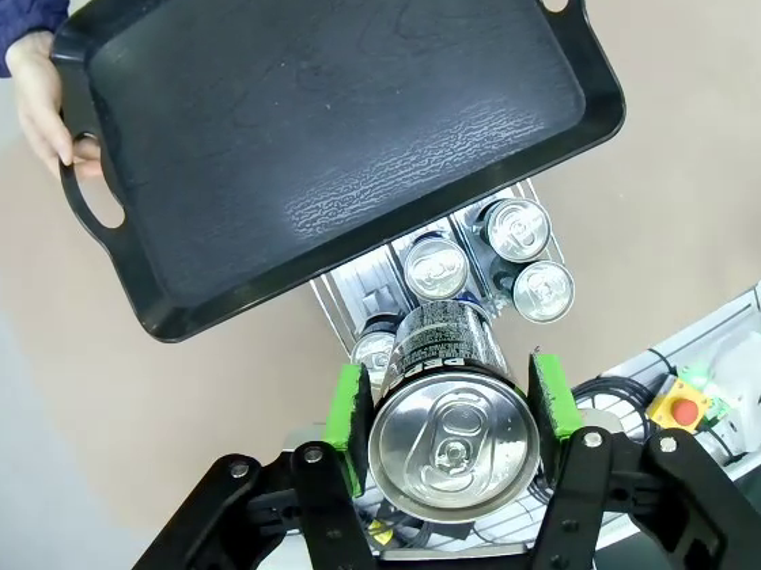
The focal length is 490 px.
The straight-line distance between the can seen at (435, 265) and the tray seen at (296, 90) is 170 millimetres.
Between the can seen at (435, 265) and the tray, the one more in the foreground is the tray.
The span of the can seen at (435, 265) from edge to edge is 49 millimetres.
